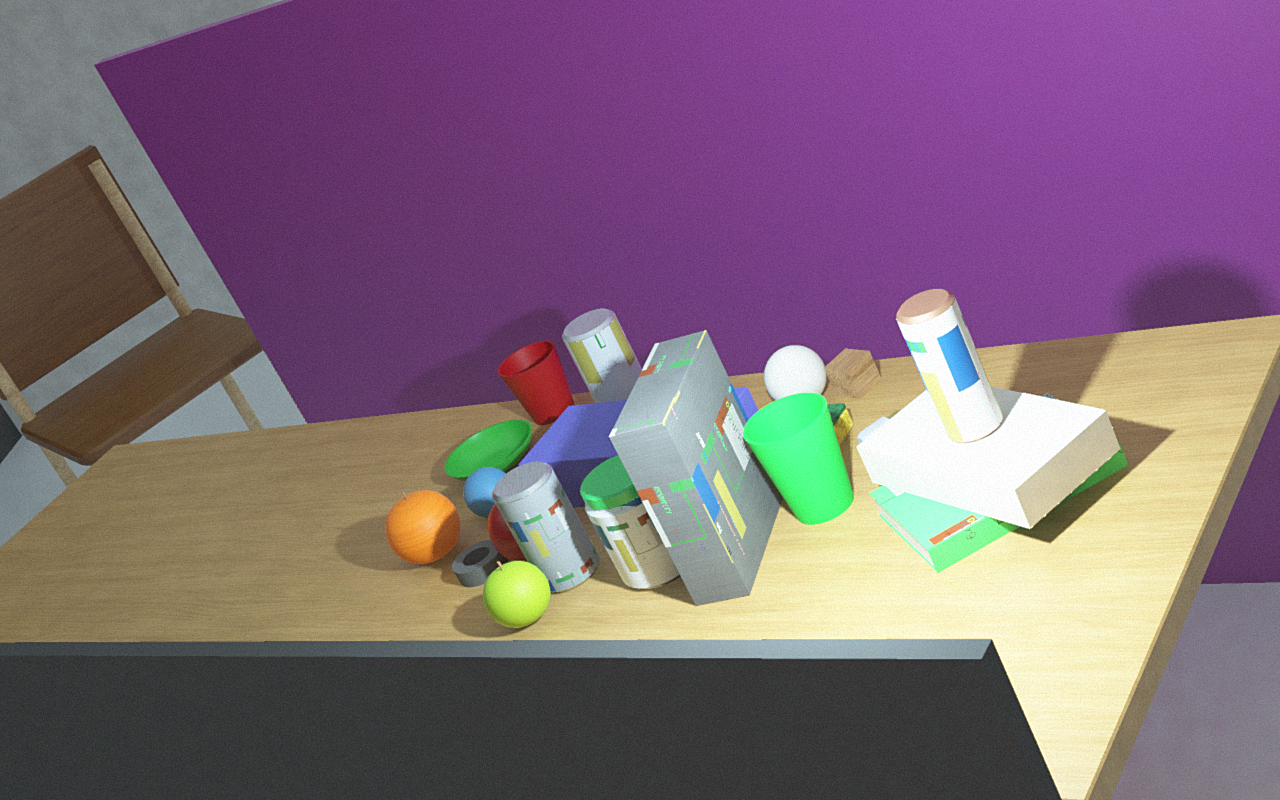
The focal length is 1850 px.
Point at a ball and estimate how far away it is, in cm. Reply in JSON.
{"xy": [481, 490], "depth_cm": 203.9}
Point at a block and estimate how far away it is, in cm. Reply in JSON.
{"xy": [852, 373], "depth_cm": 193.3}
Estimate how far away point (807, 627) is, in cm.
162.7
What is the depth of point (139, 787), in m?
1.878
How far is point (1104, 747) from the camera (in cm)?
133.6
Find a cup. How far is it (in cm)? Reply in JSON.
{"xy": [538, 381], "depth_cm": 219.0}
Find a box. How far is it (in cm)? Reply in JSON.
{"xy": [697, 468], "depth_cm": 167.0}
